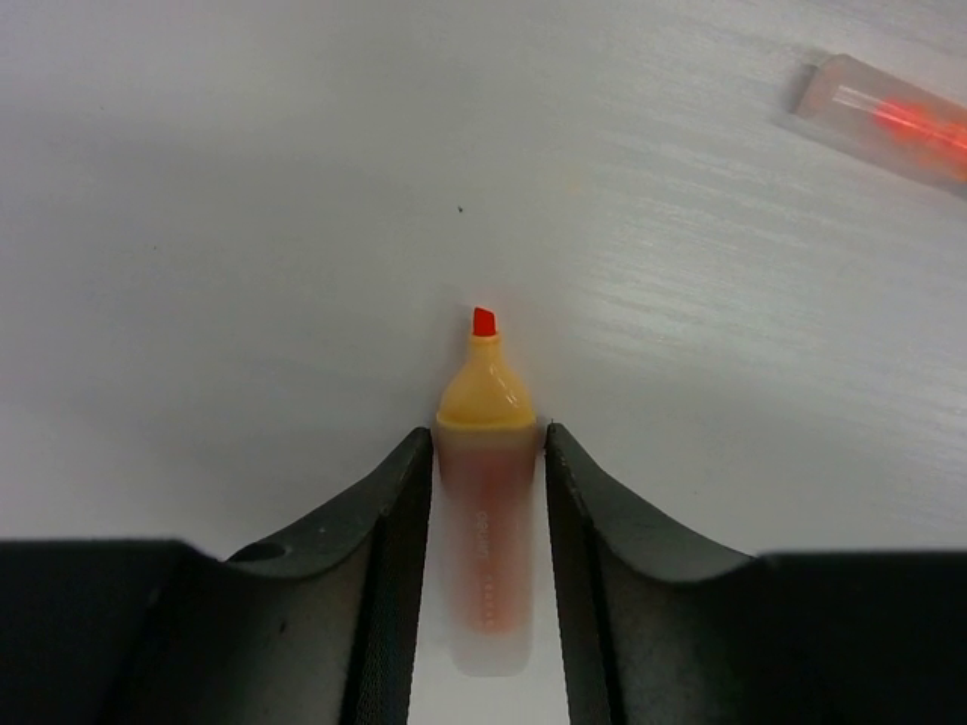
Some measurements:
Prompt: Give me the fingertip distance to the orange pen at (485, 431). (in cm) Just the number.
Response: 0.9

